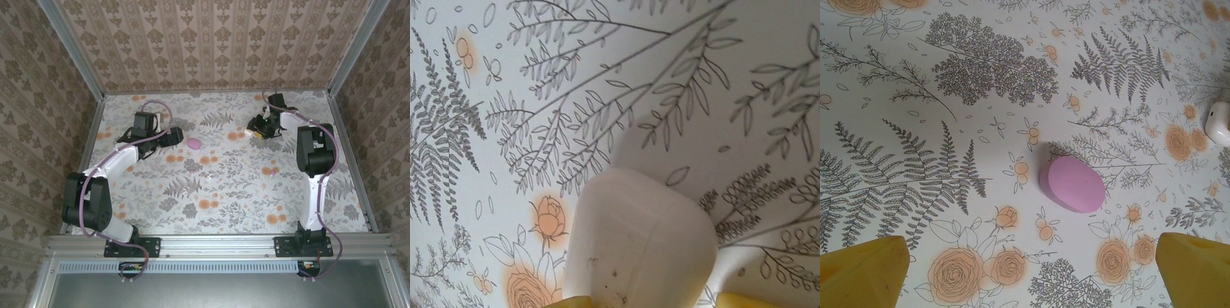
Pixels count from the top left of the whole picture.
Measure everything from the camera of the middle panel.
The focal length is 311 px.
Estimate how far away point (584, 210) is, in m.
0.090
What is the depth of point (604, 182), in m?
0.087
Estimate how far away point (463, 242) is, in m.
0.177
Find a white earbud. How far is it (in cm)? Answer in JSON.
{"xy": [641, 254], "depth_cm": 8.0}
